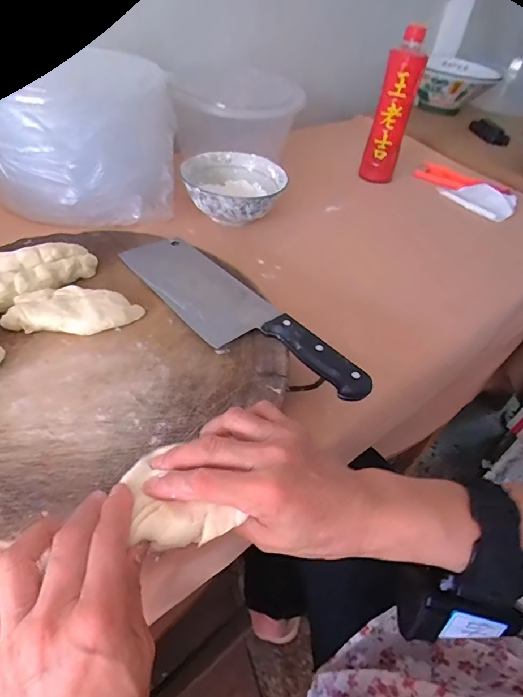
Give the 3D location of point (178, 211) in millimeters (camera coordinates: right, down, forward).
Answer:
(-117, -193, 611)

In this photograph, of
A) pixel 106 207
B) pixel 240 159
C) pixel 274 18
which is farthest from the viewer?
pixel 274 18

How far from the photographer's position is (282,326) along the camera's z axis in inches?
15.72

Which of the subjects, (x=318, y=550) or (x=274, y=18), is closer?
(x=318, y=550)

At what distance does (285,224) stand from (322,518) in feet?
2.50

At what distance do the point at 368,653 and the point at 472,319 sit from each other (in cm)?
57.5

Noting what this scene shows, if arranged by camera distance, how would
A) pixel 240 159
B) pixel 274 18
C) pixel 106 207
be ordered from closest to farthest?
pixel 106 207 < pixel 240 159 < pixel 274 18

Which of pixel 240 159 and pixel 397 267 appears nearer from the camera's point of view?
pixel 240 159

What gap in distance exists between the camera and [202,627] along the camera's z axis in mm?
843

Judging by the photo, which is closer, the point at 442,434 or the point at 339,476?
the point at 339,476

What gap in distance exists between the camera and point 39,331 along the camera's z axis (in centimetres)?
37.9

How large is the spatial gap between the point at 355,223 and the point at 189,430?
637 millimetres

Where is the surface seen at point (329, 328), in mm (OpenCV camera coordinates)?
(157, -45, 1005)

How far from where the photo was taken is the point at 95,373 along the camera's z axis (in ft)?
1.17

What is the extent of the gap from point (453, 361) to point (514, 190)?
13.33 inches

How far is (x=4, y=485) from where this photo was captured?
28.2 centimetres

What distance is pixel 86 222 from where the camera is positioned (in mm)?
558

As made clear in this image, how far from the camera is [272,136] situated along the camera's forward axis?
0.80 meters

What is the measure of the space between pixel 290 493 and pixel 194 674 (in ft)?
2.67

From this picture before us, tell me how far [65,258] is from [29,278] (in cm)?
4.1

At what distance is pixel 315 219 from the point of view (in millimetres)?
879

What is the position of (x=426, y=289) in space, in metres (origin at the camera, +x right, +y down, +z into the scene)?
(0.298, -0.107, 0.788)

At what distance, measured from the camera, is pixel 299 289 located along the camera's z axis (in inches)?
39.18
